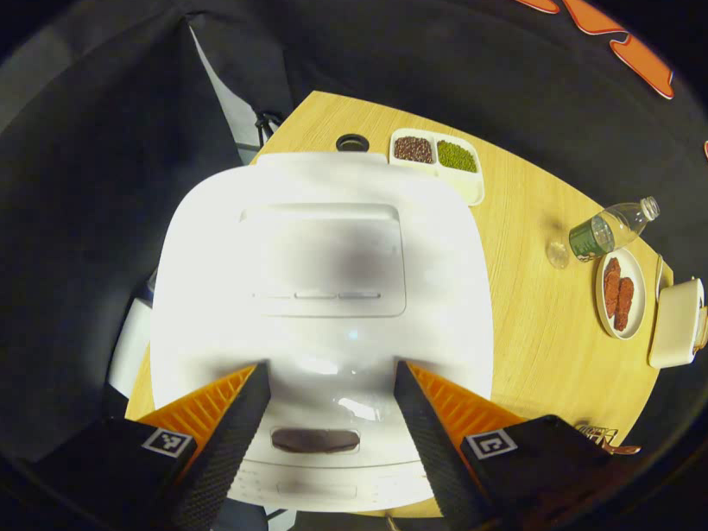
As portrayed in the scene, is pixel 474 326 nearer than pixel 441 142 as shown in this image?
Yes

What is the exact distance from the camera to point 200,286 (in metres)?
0.161

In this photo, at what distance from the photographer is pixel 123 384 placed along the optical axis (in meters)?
0.708

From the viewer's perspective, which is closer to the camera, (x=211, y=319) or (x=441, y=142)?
(x=211, y=319)

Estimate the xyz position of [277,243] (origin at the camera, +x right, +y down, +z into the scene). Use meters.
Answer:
(-0.050, -0.017, 0.175)

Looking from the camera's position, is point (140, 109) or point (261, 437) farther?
point (140, 109)

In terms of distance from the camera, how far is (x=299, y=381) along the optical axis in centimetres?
15.0

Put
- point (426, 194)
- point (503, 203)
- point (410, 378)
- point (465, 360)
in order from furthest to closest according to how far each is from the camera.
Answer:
point (503, 203) > point (426, 194) > point (465, 360) > point (410, 378)

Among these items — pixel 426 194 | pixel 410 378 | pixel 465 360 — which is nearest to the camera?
pixel 410 378

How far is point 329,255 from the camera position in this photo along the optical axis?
0.573 ft

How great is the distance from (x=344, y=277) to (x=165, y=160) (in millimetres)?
808

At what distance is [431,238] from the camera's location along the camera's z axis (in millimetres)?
185

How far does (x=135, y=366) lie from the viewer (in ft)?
2.419

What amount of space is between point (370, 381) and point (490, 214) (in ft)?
1.213

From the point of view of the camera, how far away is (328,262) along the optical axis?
173mm

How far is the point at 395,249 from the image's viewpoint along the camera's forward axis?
0.589ft

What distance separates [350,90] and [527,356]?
692 mm

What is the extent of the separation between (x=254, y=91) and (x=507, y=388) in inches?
40.10

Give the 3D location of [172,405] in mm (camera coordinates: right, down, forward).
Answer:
(-78, 71, 87)

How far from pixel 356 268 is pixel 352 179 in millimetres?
76

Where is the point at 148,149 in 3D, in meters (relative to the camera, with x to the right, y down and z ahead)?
(-0.551, -0.361, 0.536)

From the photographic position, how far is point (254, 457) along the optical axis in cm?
13.1

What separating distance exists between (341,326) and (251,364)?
61 mm
